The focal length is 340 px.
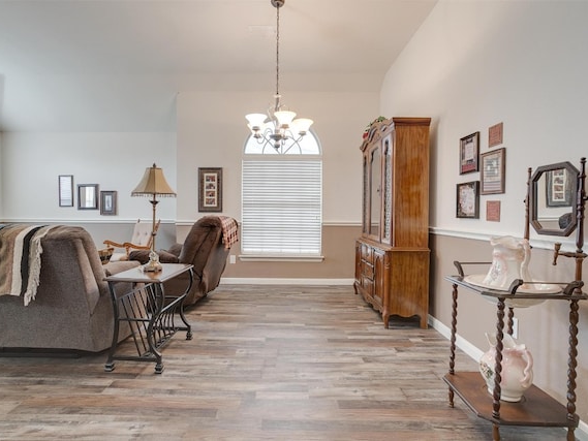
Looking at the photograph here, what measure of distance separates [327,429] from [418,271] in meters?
1.92

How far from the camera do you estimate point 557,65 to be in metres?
1.85

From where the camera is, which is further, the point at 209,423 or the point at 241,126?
the point at 241,126

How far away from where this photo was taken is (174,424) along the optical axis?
1.75 metres

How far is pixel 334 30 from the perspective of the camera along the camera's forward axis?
3.93 metres

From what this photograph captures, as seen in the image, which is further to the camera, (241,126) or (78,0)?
(241,126)

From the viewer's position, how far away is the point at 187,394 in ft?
6.71

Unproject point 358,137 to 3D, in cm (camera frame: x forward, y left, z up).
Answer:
(516, -96, 125)

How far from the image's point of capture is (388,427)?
69.7 inches

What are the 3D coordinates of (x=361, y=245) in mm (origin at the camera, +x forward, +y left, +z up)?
(4278, -838, -311)

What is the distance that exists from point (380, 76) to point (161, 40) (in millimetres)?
2971

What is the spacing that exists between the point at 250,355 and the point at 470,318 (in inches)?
68.4

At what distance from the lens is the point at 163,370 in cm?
234

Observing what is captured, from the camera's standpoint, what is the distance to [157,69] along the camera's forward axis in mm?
4771

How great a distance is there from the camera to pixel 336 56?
14.6 feet

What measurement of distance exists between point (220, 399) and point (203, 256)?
180cm

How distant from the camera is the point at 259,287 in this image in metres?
4.94

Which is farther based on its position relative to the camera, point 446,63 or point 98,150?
point 98,150

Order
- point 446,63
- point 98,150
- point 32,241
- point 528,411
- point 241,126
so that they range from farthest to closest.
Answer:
1. point 98,150
2. point 241,126
3. point 446,63
4. point 32,241
5. point 528,411

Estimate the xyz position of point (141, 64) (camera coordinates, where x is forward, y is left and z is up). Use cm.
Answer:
(465, 212, 216)

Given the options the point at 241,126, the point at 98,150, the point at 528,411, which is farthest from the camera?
the point at 98,150

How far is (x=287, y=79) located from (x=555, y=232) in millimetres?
4067

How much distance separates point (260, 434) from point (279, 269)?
353 cm
